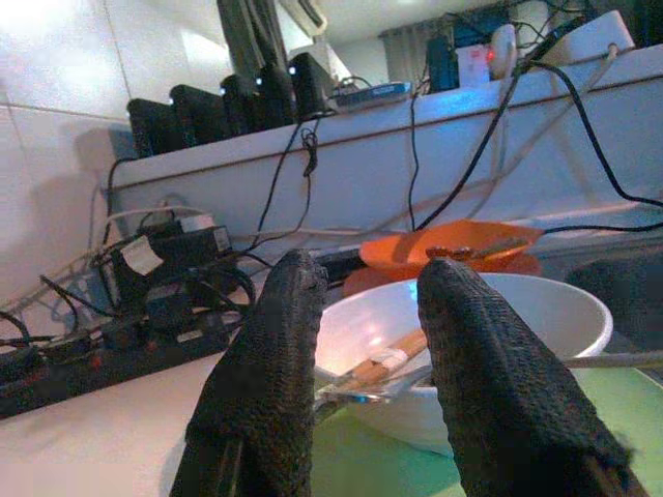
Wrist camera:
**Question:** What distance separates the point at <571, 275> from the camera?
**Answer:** 480 mm

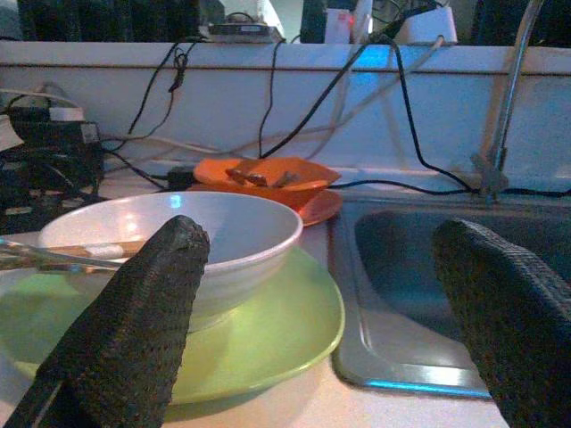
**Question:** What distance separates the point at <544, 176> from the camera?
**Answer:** 605 mm

